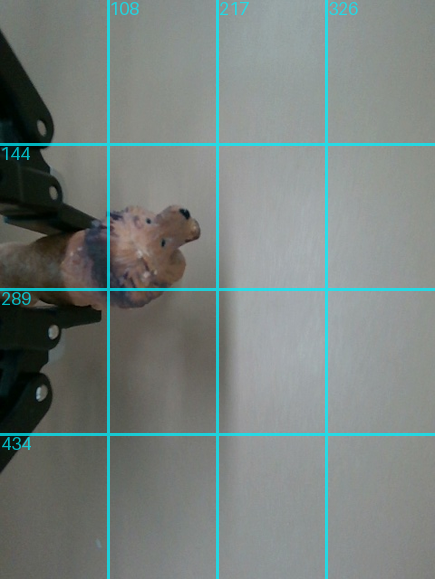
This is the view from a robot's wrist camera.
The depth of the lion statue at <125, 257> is 5 inches.
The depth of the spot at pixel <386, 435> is 8 inches.
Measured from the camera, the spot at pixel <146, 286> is 5 inches away.
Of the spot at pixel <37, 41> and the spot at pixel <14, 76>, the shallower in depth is the spot at pixel <14, 76>.
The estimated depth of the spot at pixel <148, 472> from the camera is 8 inches.
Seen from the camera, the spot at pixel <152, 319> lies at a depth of 9 inches.
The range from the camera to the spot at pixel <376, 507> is 8 inches.
